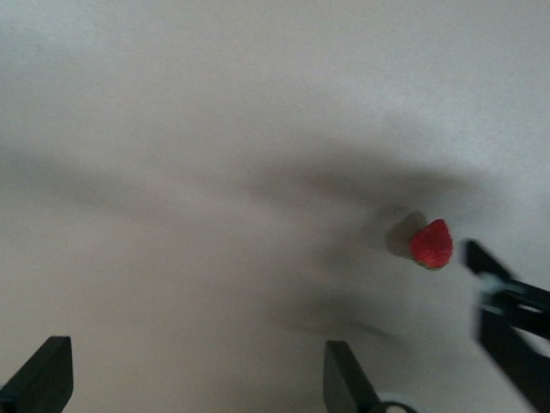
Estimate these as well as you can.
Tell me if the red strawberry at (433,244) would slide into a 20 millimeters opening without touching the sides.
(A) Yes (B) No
B
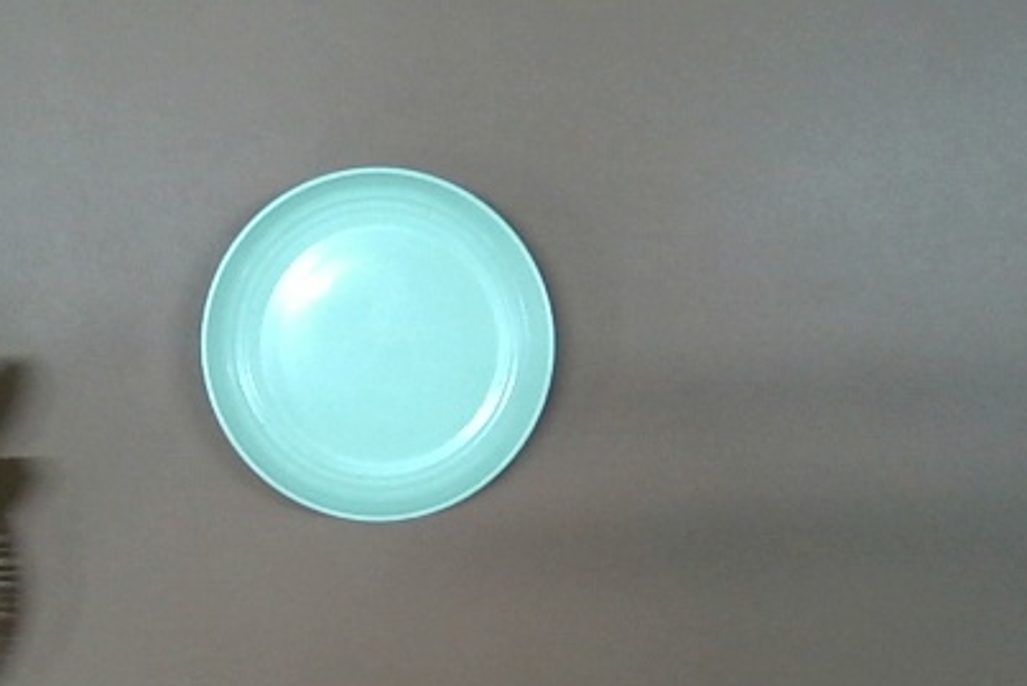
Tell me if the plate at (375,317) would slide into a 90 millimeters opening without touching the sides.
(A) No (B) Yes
A
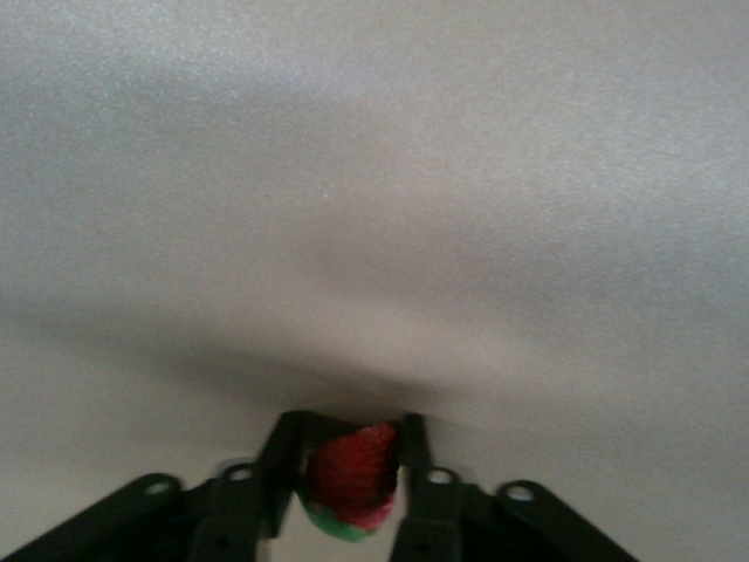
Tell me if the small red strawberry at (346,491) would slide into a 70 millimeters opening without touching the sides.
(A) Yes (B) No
A
